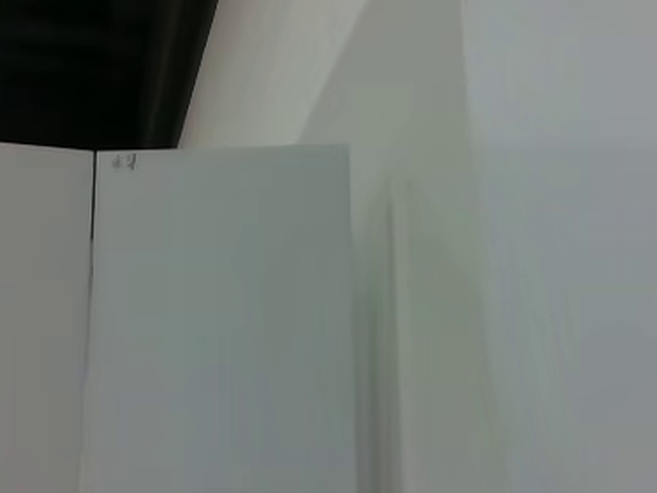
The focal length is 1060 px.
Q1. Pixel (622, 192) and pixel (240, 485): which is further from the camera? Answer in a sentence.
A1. Between pixel (240, 485) and pixel (622, 192), the one that lies farther from the camera is pixel (240, 485).

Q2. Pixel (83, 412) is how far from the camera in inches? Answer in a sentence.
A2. Pixel (83, 412) lies at roughly 51.1 in from the camera.

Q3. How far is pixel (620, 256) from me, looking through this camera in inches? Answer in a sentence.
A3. Seen from the camera, pixel (620, 256) lies at a depth of 30.0 in.

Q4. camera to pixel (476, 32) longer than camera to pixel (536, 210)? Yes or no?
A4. yes

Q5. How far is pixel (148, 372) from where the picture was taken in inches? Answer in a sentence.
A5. From the lens, pixel (148, 372) is about 51.5 in away.

